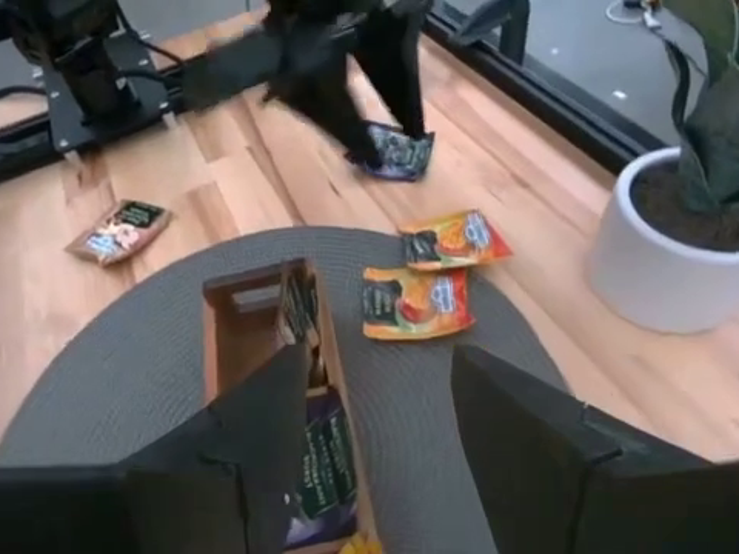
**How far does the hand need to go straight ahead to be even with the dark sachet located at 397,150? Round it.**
15in

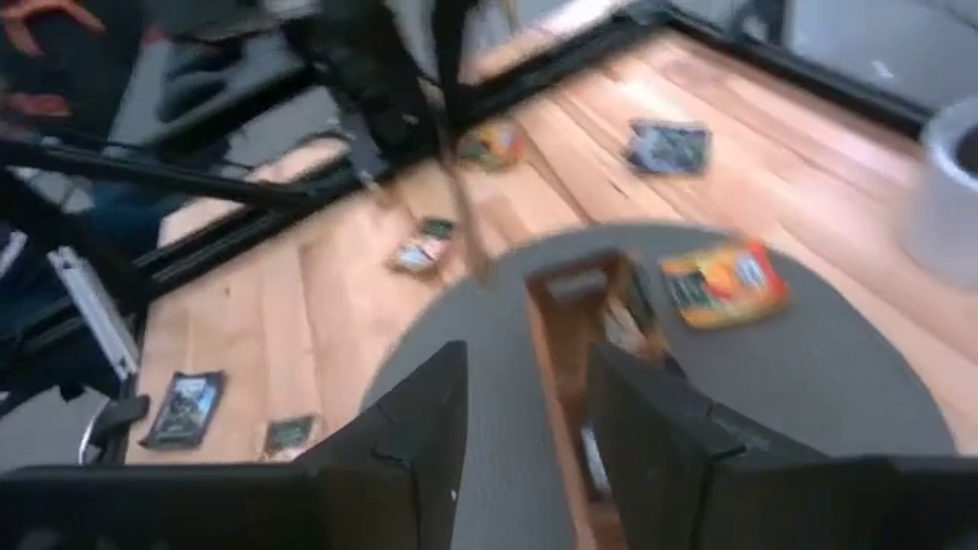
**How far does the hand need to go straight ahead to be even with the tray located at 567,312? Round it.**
9in

